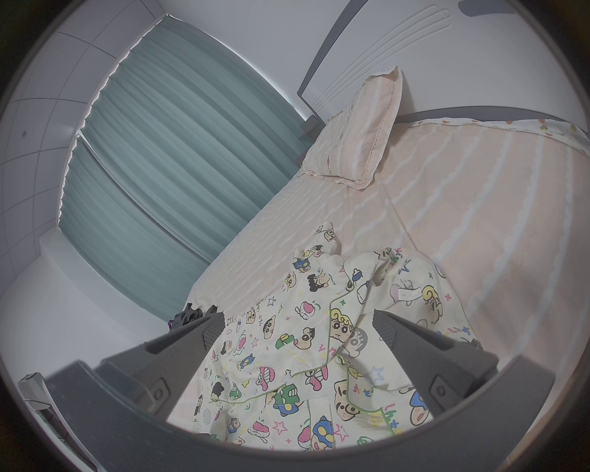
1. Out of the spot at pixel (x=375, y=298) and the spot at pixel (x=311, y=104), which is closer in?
the spot at pixel (x=375, y=298)
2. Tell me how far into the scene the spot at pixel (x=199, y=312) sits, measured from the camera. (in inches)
roughly 26.4 inches
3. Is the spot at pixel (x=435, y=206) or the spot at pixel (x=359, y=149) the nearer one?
the spot at pixel (x=435, y=206)
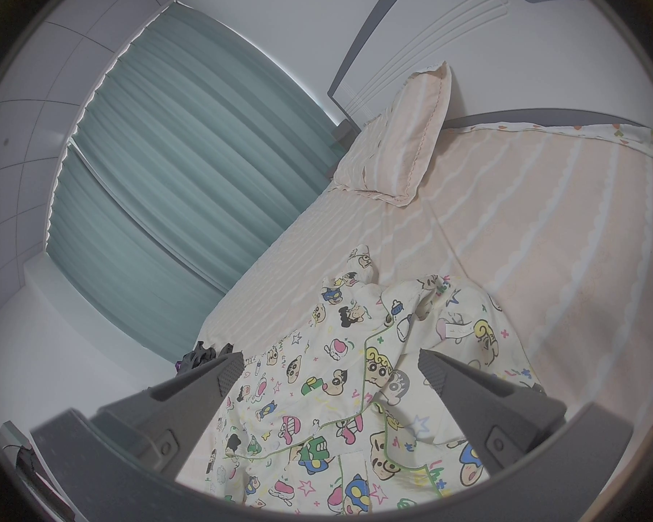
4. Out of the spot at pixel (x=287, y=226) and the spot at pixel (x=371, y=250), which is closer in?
the spot at pixel (x=371, y=250)
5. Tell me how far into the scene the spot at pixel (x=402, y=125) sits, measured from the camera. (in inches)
roughly 15.9 inches
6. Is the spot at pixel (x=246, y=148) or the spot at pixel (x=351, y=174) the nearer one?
the spot at pixel (x=351, y=174)
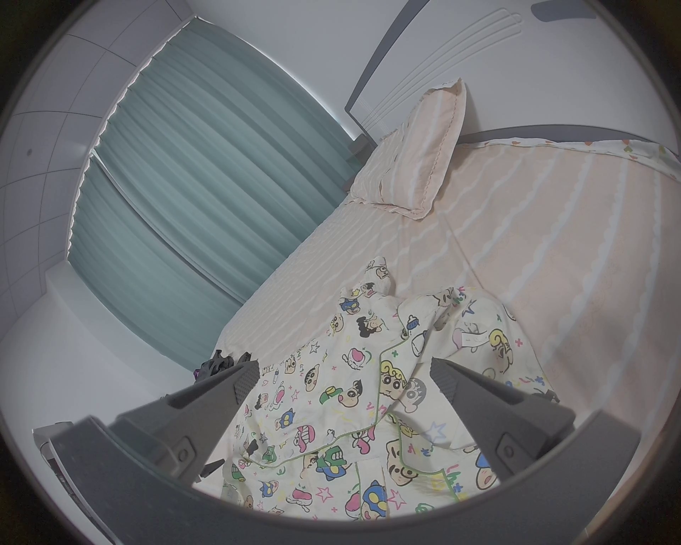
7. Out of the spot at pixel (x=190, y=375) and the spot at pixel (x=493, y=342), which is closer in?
the spot at pixel (x=493, y=342)
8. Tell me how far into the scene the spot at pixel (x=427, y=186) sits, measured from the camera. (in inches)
roughly 16.1 inches
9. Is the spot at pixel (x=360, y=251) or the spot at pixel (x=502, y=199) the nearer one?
the spot at pixel (x=502, y=199)
